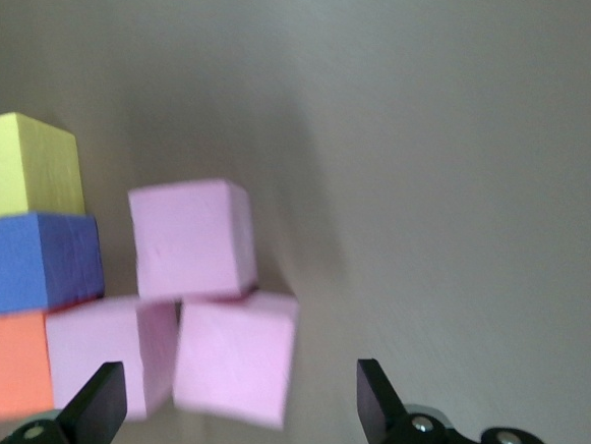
**How far should the fingers shift up or down, in the wrist frame, to be in line with the yellow cube at (8,164)?**
Up by 9 centimeters

**I need the approach-axis distance from the fingertips to the pink cube at (130,330).**
About 6 centimeters

**What's the camera's distance to the yellow cube at (8,164)?**
About 24 centimeters

**Is the gripper lined up with the pink cube at (130,330) to within 5 centimeters?**
No

**Straight-line distance, gripper fingertips to the pink block at (235,353)?**
About 5 centimeters

**Left or right of the claw is the yellow cube at (8,164)?**
Left

